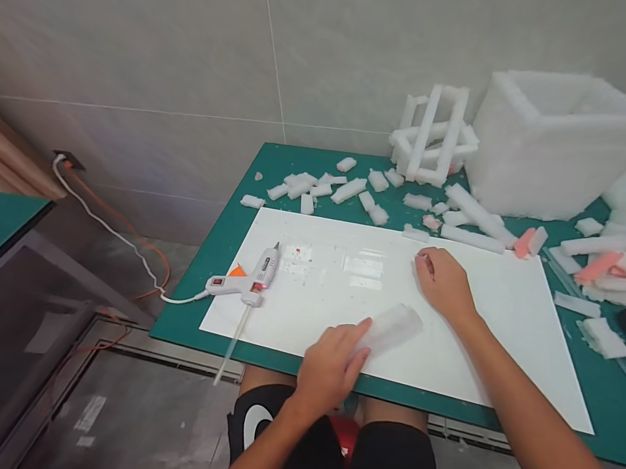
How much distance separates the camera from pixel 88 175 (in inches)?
47.61

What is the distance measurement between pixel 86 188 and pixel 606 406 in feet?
5.722

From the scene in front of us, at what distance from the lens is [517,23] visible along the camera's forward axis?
0.533 metres

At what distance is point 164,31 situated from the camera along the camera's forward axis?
0.675m

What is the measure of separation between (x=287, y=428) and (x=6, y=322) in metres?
1.471

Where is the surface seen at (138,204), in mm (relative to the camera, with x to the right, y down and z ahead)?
(-912, -157, 1398)

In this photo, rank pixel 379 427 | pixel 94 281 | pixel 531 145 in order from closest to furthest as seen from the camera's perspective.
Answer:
pixel 531 145, pixel 379 427, pixel 94 281

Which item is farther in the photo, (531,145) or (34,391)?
(34,391)

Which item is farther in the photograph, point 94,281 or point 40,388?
point 40,388

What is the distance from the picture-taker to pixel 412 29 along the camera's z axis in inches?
22.20

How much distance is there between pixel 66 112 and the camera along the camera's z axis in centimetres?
99.4

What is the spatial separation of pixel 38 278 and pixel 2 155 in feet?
1.661

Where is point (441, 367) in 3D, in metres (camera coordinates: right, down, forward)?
(0.204, 0.212, 0.425)

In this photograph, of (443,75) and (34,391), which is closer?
(443,75)

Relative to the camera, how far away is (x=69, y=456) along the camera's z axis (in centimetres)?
101.4

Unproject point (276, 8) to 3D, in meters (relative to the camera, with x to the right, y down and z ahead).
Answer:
(-0.079, -0.495, 0.585)

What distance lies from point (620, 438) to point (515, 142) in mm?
462

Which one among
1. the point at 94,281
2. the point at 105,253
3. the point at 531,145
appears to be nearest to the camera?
the point at 531,145

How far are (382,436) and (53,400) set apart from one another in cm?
131.2

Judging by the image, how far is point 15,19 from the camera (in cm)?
76.0

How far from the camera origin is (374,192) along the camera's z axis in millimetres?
679

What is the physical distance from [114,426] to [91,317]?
52.3 cm

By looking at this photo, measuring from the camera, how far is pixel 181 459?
37.51 inches
